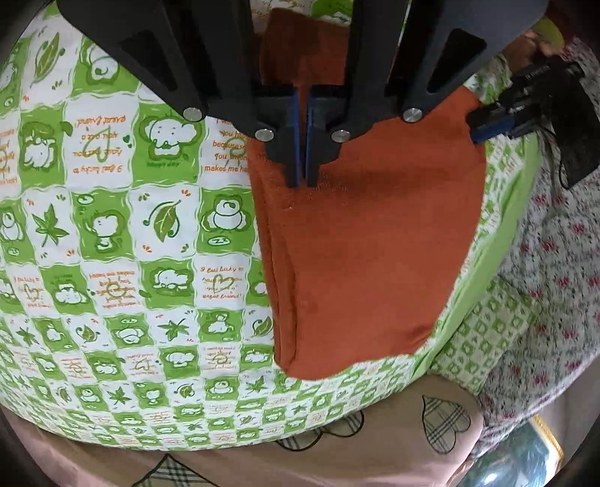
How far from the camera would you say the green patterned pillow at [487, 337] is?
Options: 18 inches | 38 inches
18 inches
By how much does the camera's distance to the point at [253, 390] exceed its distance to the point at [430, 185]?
3 inches
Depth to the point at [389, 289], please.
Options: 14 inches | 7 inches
7 inches
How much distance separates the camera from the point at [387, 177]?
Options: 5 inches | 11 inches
5 inches
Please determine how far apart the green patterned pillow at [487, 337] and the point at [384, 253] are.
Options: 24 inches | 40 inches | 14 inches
24 inches
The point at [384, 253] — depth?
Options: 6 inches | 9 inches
6 inches
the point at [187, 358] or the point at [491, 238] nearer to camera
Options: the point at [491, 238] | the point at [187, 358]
the point at [187, 358]
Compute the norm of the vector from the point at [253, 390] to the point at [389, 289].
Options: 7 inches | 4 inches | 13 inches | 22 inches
7 inches
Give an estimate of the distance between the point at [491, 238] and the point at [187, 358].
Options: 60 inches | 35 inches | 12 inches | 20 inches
20 inches
